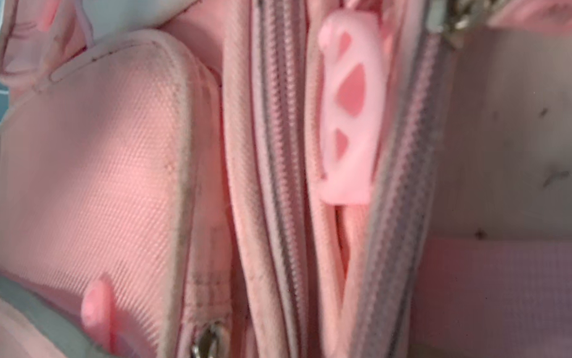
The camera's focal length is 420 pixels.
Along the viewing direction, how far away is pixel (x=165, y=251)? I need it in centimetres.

11.5 centimetres

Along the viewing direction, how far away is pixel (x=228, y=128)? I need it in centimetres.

9.8 centimetres

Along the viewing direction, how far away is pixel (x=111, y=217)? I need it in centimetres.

14.4 centimetres

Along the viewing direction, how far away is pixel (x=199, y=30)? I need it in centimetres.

11.8 centimetres

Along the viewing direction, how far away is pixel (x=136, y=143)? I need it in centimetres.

13.1 centimetres

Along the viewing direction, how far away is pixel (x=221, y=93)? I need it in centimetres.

11.3 centimetres

